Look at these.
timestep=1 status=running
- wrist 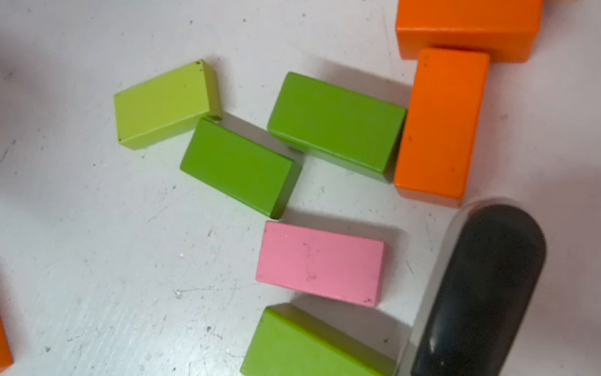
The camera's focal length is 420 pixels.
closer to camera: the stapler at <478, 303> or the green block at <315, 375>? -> the stapler
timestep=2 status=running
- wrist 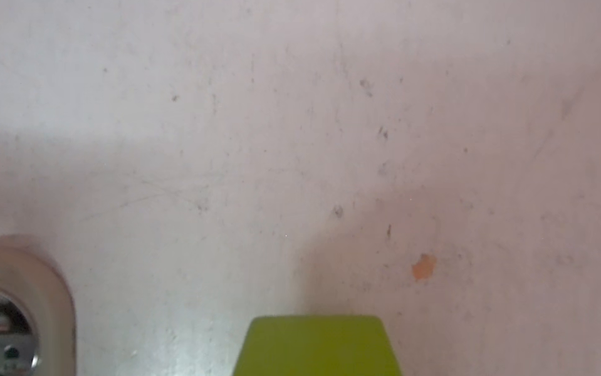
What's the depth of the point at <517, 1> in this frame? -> 0.104 meters
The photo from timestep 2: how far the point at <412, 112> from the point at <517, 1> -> 0.036 meters
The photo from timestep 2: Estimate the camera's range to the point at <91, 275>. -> 0.117 meters
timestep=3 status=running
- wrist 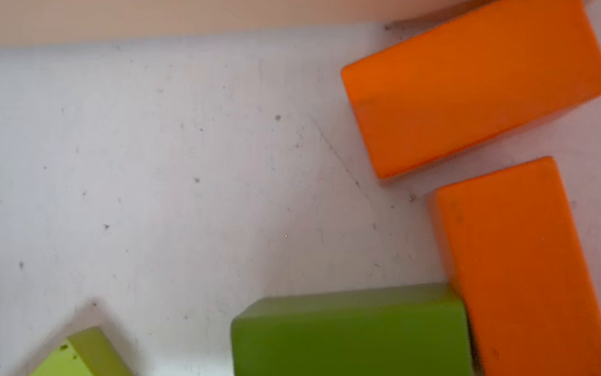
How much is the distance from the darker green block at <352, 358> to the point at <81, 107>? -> 0.124 meters
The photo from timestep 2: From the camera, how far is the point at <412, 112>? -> 0.107 meters
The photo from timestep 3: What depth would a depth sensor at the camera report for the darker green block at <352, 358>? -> 0.107 meters
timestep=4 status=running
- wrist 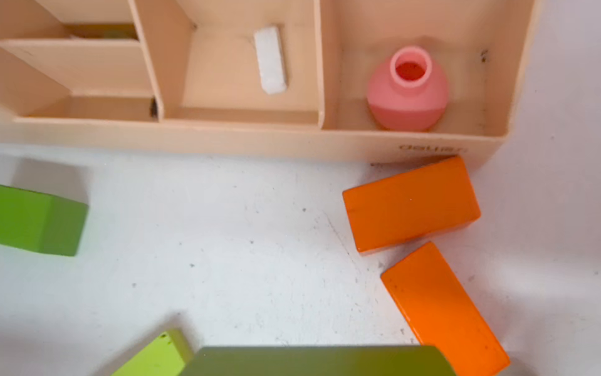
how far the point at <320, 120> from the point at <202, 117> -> 0.066 meters
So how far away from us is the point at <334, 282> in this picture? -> 0.220 meters
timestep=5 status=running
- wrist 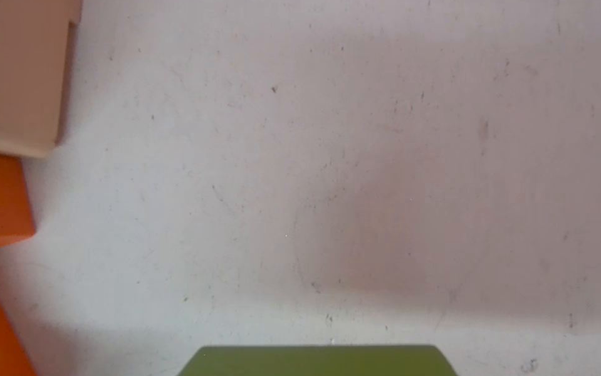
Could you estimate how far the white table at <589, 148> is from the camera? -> 0.156 meters
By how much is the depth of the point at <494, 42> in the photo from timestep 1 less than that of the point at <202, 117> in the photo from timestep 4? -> 0.036 meters
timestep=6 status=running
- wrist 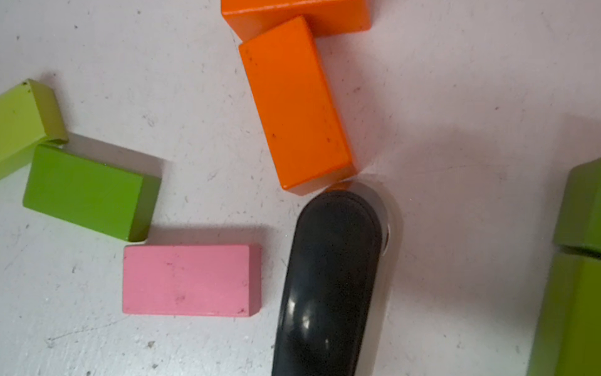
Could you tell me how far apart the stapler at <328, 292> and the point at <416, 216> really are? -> 0.067 meters
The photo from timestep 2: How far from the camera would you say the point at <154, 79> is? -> 0.111 meters
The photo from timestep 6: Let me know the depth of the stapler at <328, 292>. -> 0.129 meters
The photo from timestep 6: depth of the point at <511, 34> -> 0.176 meters
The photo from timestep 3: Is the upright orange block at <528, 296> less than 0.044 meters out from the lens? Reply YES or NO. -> NO
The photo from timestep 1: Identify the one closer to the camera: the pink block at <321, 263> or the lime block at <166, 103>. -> the pink block
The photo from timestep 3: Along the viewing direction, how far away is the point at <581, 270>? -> 0.097 meters
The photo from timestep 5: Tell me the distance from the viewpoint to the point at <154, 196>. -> 0.168 meters
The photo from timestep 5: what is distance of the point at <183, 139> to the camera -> 0.169 meters
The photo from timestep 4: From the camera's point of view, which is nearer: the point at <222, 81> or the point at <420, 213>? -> the point at <420, 213>
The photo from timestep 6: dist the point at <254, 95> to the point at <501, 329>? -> 0.133 meters
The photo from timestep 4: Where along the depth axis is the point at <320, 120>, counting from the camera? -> 0.189 meters
